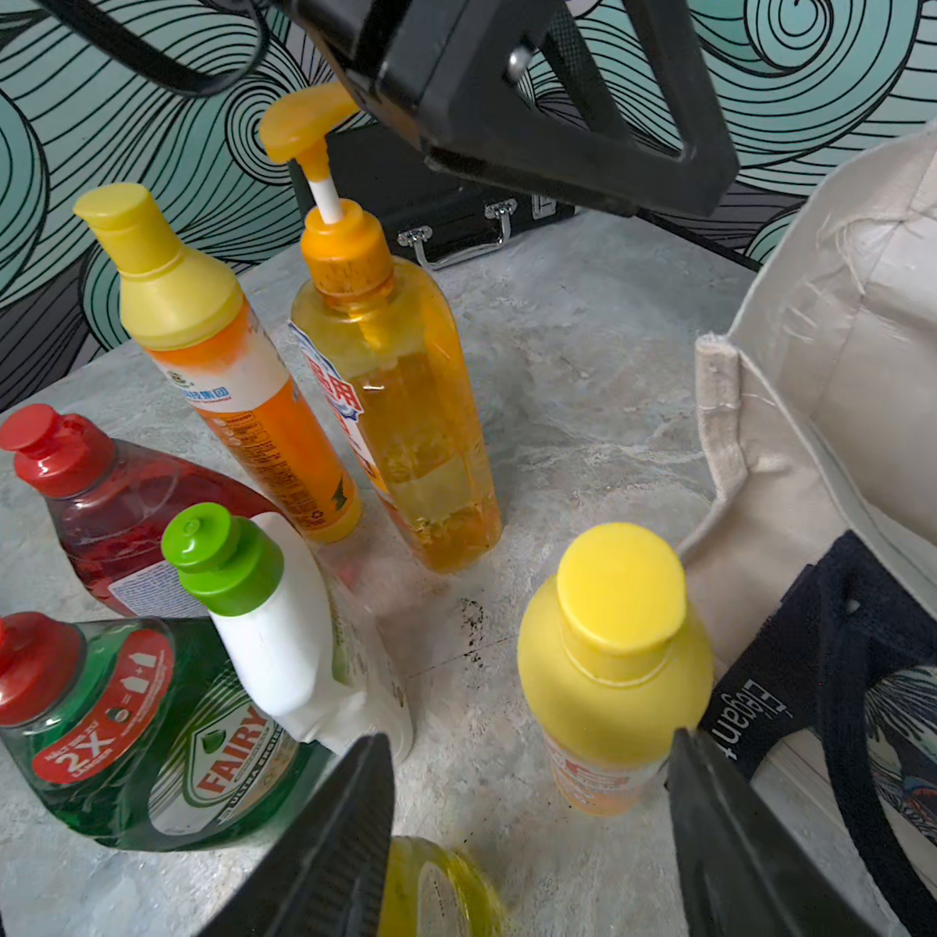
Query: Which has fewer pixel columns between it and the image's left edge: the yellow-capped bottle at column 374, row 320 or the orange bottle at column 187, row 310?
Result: the orange bottle
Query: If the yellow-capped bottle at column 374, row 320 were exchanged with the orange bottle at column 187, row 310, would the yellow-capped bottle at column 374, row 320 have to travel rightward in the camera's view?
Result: no
